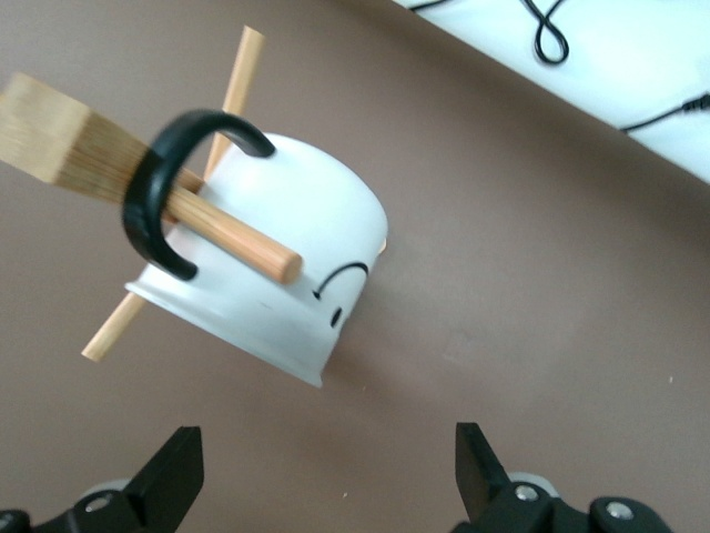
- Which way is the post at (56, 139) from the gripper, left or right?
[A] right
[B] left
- B
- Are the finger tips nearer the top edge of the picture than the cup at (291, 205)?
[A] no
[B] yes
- A
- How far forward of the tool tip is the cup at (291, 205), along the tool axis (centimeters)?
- 1.1 cm
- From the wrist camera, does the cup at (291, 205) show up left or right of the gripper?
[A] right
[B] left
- B
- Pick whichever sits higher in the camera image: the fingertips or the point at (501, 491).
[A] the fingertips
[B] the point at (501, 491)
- A
